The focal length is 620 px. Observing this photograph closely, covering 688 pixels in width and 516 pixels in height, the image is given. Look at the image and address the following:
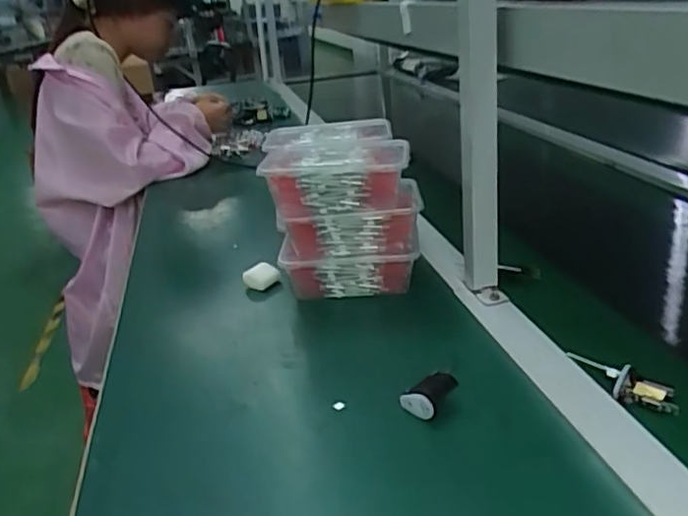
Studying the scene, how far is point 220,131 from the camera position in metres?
1.385

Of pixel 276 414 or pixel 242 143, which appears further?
pixel 242 143

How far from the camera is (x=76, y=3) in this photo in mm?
1219

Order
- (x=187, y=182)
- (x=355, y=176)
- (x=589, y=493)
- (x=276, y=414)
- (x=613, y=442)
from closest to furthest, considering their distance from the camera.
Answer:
1. (x=589, y=493)
2. (x=613, y=442)
3. (x=276, y=414)
4. (x=355, y=176)
5. (x=187, y=182)

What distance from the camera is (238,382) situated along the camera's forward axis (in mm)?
594

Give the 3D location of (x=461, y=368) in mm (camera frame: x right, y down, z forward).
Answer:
(107, 101, 564)

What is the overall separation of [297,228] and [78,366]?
3.439ft

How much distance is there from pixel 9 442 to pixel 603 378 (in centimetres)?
181.1

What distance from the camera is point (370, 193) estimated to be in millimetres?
674

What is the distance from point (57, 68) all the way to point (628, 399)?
109.8cm

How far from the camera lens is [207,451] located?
1.761 ft

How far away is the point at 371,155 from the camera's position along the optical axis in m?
0.675

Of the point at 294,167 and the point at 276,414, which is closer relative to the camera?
the point at 276,414

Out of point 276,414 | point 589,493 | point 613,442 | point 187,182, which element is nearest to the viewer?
point 589,493

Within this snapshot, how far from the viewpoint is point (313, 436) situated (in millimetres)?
542

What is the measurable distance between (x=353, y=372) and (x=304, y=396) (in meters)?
0.055

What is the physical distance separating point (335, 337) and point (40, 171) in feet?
2.880

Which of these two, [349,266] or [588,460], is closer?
[588,460]

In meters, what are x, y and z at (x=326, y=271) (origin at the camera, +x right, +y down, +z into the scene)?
(-0.020, 0.015, 0.713)

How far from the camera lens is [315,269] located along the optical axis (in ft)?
2.338

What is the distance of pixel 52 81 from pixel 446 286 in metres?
0.872

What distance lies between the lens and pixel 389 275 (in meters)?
0.711

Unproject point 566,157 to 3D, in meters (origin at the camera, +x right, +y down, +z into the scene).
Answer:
(0.450, -0.204, 1.247)
